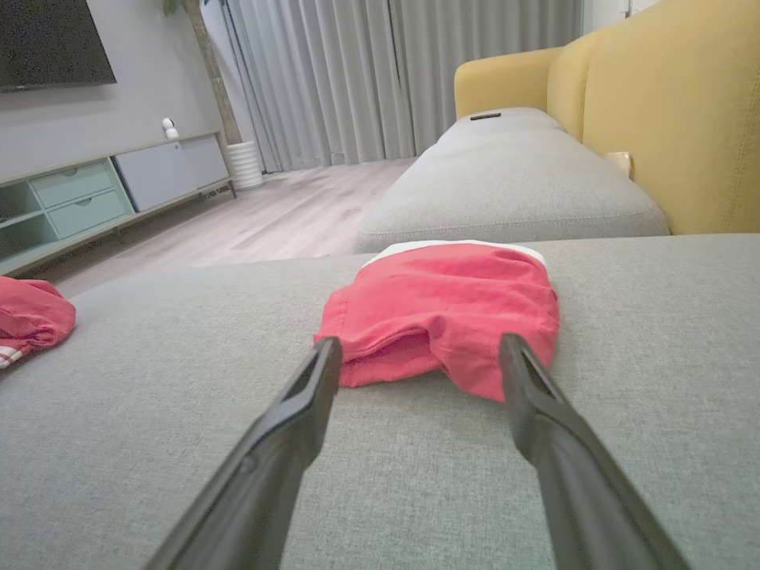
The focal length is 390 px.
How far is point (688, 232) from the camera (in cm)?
62.5
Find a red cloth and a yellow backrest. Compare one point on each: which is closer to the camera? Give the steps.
Red cloth: pixel (436, 299), depth ≈ 26.1 cm
Yellow backrest: pixel (753, 93), depth ≈ 47.3 cm
Depths: 26.1 < 47.3
Closer to the camera: red cloth
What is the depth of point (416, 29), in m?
3.279
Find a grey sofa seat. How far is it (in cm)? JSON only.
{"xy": [507, 184], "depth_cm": 74.6}
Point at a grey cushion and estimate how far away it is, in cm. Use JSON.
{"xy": [735, 369], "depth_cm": 22.8}
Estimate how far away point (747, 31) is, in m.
0.467
